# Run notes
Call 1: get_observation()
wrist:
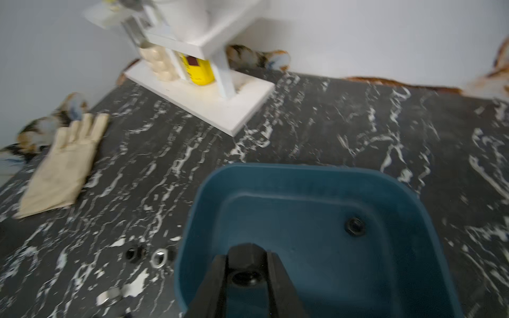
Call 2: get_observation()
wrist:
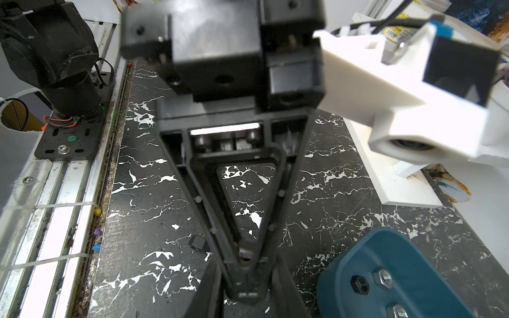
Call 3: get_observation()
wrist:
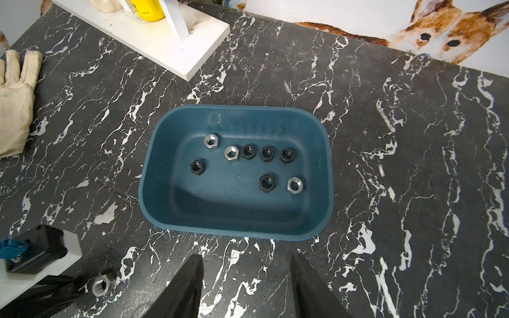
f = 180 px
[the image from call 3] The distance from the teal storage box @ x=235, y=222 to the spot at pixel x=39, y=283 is 24 centimeters.
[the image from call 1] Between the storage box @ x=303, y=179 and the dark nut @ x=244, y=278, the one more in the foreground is the dark nut.
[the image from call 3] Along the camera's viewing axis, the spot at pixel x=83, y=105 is 36 centimeters out.
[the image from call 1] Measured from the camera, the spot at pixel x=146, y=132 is 42 centimeters away.
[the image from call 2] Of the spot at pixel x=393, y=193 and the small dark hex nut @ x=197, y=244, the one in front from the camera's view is the small dark hex nut @ x=197, y=244.
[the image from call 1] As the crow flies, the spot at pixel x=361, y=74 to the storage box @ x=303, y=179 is 30 centimeters.
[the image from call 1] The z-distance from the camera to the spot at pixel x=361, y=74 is 38 centimeters.
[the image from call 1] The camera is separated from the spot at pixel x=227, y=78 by 36 centimeters.
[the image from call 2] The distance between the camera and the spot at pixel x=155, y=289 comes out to 21 centimeters.
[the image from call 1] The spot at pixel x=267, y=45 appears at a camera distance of 45 centimeters.
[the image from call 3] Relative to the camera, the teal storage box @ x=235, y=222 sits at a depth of 27 centimeters.
